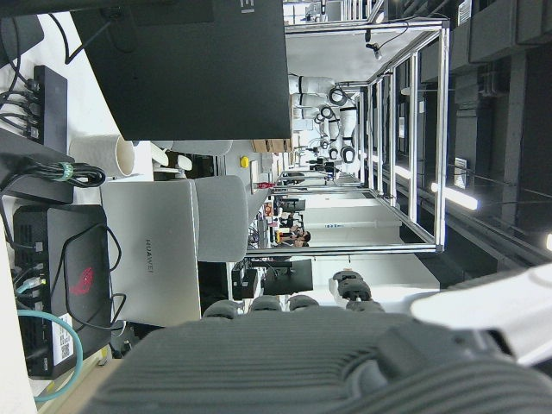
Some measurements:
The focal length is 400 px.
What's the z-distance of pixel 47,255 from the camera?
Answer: 62.2 cm
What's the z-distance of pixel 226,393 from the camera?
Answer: 8.0 cm
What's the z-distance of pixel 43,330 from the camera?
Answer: 60.0 cm
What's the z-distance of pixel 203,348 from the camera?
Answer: 9.5 cm
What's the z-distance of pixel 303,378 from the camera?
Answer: 7.9 cm
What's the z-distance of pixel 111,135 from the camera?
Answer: 73.8 cm
